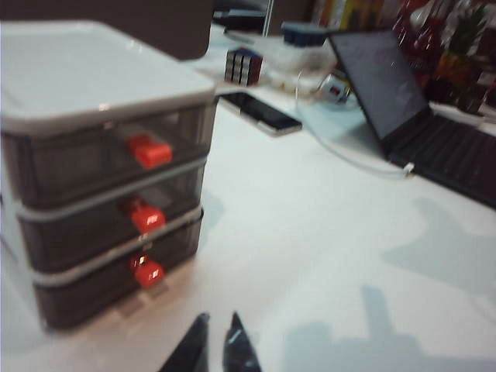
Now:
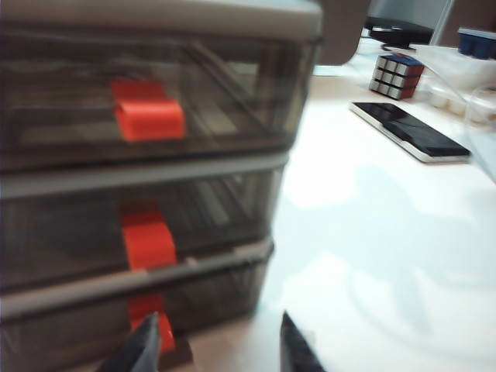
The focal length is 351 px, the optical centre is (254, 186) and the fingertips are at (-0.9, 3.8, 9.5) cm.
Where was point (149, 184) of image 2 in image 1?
[144, 187]
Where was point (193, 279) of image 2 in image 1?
[164, 237]
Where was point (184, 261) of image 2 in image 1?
[160, 227]
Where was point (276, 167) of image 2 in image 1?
[201, 164]
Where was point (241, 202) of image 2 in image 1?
[177, 188]
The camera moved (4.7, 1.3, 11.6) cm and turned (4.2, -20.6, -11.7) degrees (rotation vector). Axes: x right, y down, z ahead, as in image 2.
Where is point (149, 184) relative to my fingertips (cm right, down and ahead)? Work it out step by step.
In image 1: (144, 187)
Lens distortion: small
With the camera's turn undone = (144, 187) rotated by (-4.2, 20.6, 11.7) degrees = (272, 203)
Parallax in x = 272 − 149 = 123 px
Pixels from centre = 272 − 254 = 18 px
Depth = (focal length × move right − pixels from centre × move ahead) / parallax = (351 × 4.7 − 18 × 11.6) / 123 = (1649.7 − 208.8) / 123 = 1440.9 / 123 = 11.7 cm
Right of the camera = (x − centre x) × depth / focal length = (149 − 254) × 11.7 / 351 = -3.5 cm
Down from the camera = (y − centre y) × depth / focal length = (184 − 186) × 11.7 / 351 = -0.1 cm
Offset = (right, down, depth) − fingertips = (-3.5, -0.1, 11.7) − (-0.9, 3.8, 9.5) = (-2.6, -3.9, 2.2) cm
Would closing now pinch that exact spot? no
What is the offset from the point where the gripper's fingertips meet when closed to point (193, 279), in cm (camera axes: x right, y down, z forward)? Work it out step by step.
In image 1: (164, 237)
Lens distortion: small
With the camera's turn undone = (164, 237) rotated by (-4.2, 20.6, 11.7) degrees = (280, 255)
Parallax in x = 280 − 193 = 87 px
Pixels from centre = 280 − 254 = 26 px
Depth = (focal length × move right − pixels from centre × move ahead) / parallax = (351 × 4.7 − 26 × 11.6) / 87 = (1649.7 − 301.6) / 87 = 1348.1 / 87 = 15.5 cm
Right of the camera = (x − centre x) × depth / focal length = (193 − 254) × 15.5 / 351 = -2.7 cm
Down from the camera = (y − centre y) × depth / focal length = (279 − 186) × 15.5 / 351 = 4.1 cm
Offset = (right, down, depth) − fingertips = (-2.7, 4.1, 15.5) − (-0.9, 3.8, 9.5) = (-1.8, 0.3, 6.0) cm
Would closing now pinch that exact spot? no
